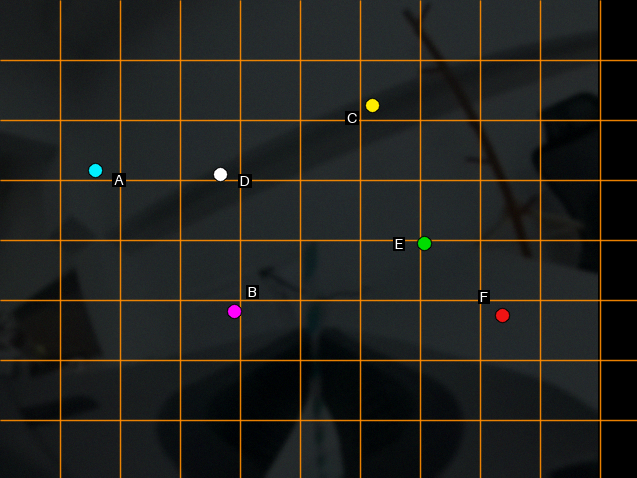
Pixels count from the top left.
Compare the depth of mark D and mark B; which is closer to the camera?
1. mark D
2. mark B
2.
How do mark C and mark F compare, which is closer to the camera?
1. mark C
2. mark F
2.
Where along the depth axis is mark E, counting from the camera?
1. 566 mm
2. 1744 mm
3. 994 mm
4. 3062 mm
3.
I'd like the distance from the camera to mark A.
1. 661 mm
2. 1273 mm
2.
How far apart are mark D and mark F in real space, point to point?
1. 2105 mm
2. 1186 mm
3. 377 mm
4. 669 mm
2.
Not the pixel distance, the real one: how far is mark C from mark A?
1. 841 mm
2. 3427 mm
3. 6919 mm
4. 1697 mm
4.
